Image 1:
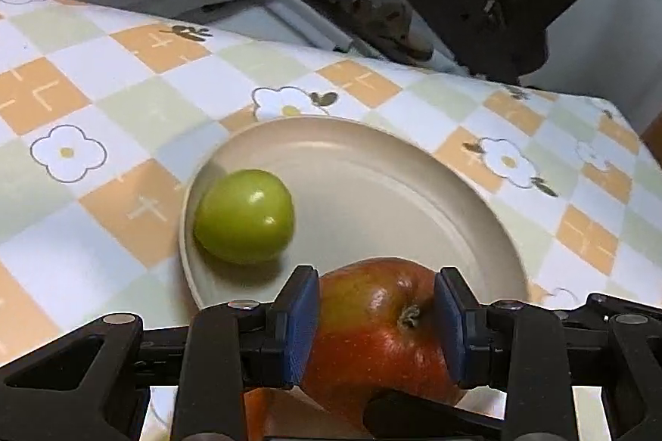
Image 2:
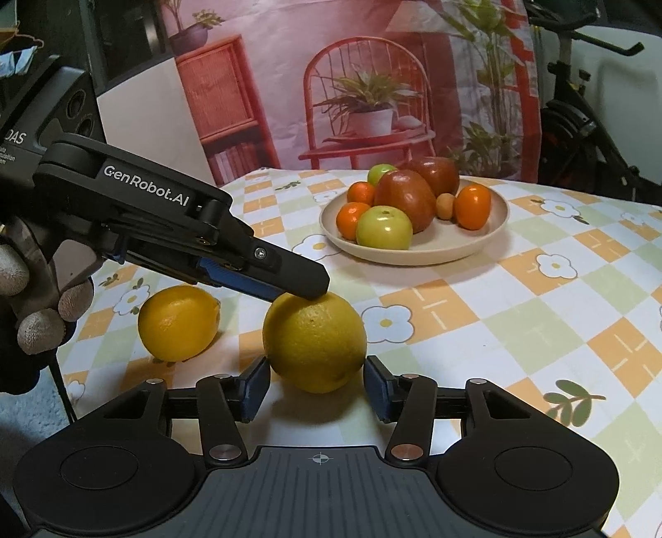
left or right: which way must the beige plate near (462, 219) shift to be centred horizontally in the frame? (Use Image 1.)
left
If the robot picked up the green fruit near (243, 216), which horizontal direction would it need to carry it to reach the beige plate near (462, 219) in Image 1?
right
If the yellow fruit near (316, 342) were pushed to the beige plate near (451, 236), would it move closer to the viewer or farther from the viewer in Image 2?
farther
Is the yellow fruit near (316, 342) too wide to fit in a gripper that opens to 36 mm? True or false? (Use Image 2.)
True.
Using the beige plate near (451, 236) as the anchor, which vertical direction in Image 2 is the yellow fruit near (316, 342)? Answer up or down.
down
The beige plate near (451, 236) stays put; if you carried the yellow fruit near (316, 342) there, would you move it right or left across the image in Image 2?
right
